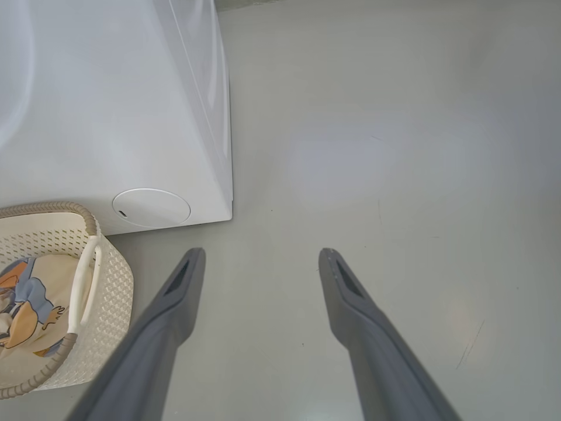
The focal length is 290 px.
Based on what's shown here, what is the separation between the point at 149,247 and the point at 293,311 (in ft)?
0.809

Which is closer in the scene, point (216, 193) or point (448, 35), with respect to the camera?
point (216, 193)

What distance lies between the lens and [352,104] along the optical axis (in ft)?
1.938

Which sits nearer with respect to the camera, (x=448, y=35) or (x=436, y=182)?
(x=436, y=182)

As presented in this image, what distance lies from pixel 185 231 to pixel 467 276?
1.324ft

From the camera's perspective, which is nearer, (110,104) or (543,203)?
(110,104)

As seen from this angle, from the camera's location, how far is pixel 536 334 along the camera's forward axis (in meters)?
0.346

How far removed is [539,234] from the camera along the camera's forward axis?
1.363 feet

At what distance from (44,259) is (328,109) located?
55.1 cm

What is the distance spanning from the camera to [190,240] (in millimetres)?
450

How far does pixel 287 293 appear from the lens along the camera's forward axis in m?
0.396

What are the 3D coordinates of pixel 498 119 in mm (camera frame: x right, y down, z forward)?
(388, -162, 540)

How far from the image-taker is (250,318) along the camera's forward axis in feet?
1.246

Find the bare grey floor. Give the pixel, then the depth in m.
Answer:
(433, 147), 0.517 m

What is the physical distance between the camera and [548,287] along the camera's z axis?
375 mm

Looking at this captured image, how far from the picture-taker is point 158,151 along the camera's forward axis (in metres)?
0.299

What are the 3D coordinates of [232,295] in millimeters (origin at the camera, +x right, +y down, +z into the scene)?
(-66, 119, 398)

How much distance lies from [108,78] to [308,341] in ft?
1.153
